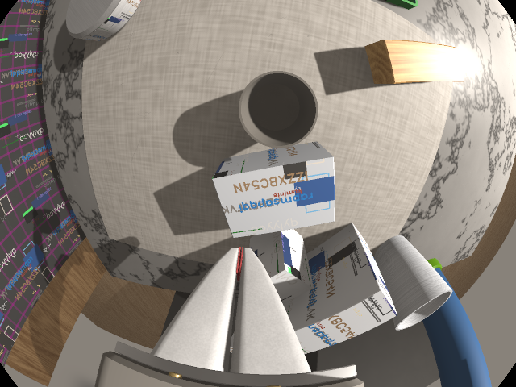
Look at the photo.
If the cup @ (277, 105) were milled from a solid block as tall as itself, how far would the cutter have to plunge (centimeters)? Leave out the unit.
3.5

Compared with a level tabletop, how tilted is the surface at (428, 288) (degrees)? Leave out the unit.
84

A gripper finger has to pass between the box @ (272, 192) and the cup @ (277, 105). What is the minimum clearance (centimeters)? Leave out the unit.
0.9

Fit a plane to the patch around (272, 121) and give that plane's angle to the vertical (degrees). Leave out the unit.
90

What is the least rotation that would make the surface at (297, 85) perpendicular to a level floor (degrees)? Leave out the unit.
7

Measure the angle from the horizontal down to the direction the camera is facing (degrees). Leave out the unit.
61

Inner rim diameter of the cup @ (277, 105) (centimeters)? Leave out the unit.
4.6

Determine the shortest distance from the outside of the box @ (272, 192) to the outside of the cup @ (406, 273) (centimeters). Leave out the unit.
12.1

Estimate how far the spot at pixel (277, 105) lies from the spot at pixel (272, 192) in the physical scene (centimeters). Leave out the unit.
6.9

